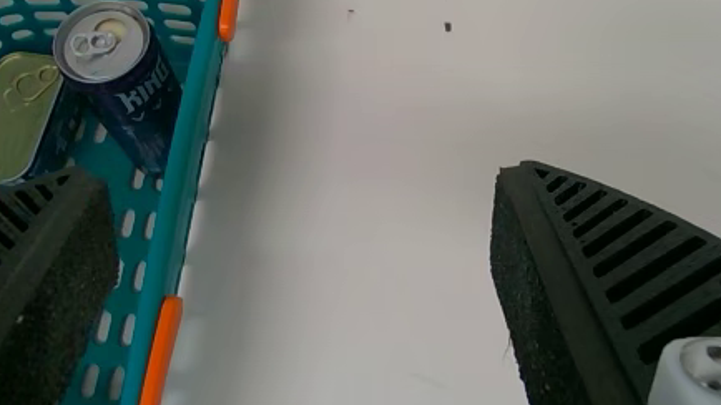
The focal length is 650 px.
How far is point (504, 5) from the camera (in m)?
0.390
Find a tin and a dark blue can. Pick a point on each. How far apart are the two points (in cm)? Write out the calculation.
Tin: pixel (17, 141), depth ~ 44.3 cm
Dark blue can: pixel (108, 55), depth ~ 36.1 cm
Offset in the image plane ~ 10.6 cm
Depth offset = 44.3 - 36.1 = 8.2 cm
Total distance = sqrt(offset in the image plane**2 + depth offset**2) = sqrt(10.6**2 + 8.2**2) = 13.4 cm
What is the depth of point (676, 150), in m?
0.352
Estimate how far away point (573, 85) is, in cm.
36.8
